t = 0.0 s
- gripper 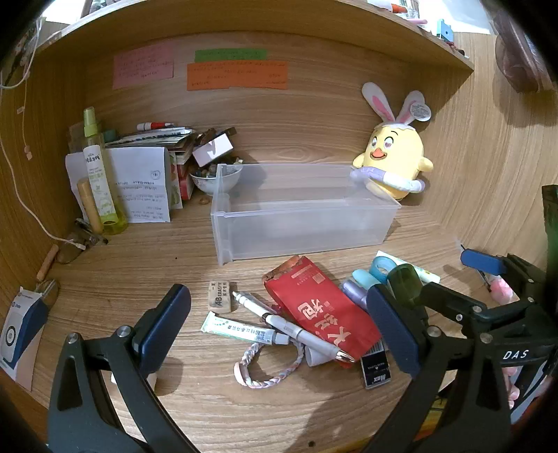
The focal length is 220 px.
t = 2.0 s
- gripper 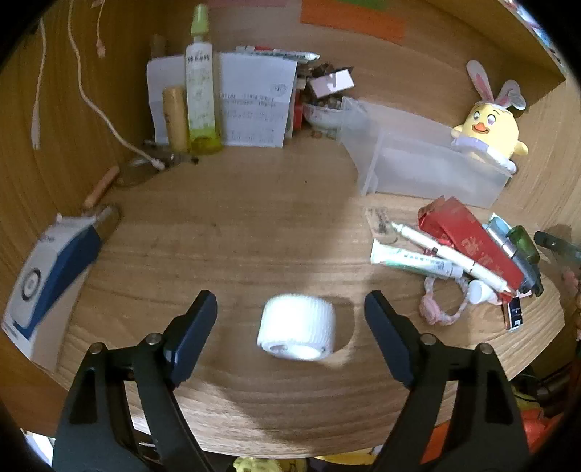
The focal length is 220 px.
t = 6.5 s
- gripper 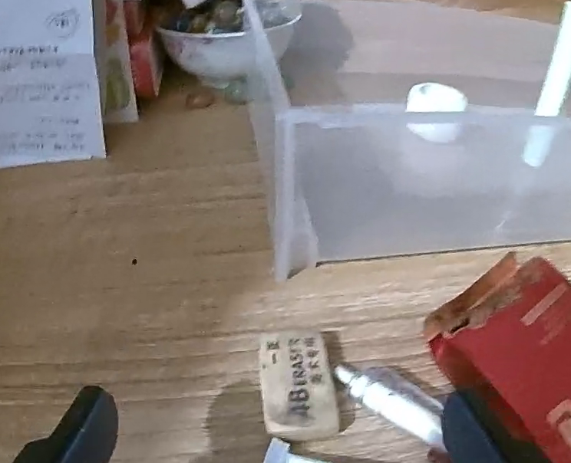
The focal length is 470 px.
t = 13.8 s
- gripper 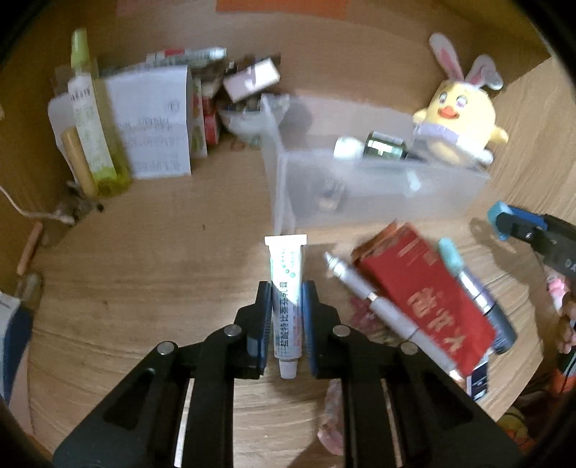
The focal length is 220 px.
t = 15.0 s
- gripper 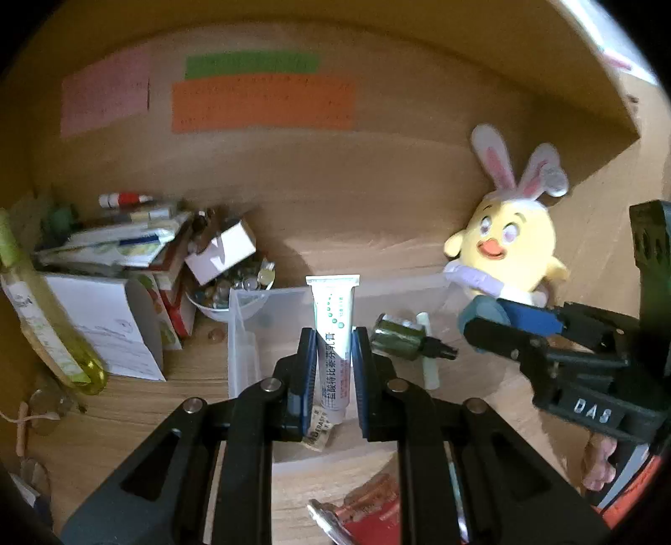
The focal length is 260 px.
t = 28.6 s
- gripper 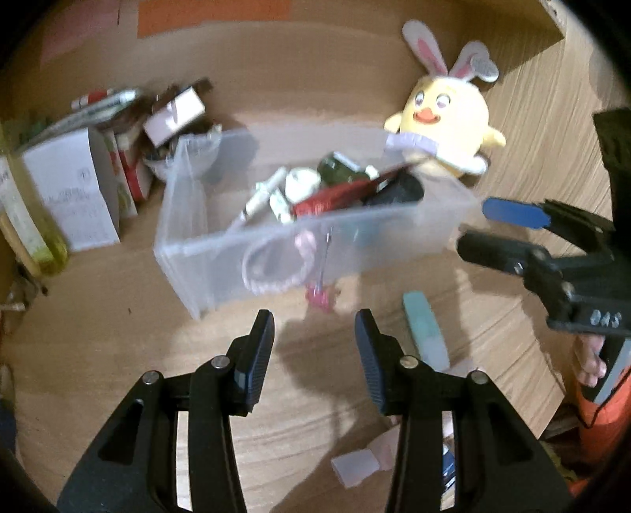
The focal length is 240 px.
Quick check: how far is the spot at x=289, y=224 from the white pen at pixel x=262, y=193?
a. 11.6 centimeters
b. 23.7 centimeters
a

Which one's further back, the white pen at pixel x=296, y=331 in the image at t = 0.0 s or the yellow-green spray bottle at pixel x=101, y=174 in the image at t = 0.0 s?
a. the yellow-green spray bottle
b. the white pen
a

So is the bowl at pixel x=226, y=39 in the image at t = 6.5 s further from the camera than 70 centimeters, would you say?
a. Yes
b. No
b

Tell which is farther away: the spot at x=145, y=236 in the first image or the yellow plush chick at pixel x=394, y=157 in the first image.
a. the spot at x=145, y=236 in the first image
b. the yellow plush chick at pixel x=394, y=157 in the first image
b

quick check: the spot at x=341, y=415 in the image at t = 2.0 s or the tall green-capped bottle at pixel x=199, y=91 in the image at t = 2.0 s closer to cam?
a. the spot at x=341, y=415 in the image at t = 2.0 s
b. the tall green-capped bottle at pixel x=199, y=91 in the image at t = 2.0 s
a

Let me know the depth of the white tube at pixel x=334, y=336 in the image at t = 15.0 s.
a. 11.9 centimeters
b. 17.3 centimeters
a

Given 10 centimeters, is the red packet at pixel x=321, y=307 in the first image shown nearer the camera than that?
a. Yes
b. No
b

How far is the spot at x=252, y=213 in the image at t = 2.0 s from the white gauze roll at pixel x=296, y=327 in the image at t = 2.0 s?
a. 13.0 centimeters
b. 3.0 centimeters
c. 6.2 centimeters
a

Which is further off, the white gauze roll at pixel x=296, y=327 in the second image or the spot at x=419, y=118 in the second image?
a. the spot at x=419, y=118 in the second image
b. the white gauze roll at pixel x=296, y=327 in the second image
a

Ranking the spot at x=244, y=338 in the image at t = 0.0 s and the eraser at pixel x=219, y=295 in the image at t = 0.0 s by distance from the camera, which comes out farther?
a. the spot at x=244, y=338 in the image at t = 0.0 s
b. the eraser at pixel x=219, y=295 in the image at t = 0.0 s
b

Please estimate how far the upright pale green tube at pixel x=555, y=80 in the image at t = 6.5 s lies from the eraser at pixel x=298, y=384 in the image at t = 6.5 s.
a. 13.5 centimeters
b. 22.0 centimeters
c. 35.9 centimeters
b

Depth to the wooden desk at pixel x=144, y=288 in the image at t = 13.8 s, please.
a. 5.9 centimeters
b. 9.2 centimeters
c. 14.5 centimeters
c

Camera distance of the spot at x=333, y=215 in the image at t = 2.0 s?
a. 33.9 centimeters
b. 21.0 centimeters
b

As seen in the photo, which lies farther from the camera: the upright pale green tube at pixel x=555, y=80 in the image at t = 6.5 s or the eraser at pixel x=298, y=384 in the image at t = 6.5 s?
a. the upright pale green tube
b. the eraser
a

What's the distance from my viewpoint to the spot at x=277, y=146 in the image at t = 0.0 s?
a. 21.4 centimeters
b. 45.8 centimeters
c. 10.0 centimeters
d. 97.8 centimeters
b

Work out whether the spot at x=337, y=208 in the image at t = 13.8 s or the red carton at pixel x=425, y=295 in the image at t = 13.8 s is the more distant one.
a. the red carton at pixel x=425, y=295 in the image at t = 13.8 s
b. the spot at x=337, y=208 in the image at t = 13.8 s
b

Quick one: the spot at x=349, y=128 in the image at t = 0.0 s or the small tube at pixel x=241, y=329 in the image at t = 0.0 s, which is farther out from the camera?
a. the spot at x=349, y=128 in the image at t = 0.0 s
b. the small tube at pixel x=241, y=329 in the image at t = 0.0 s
a

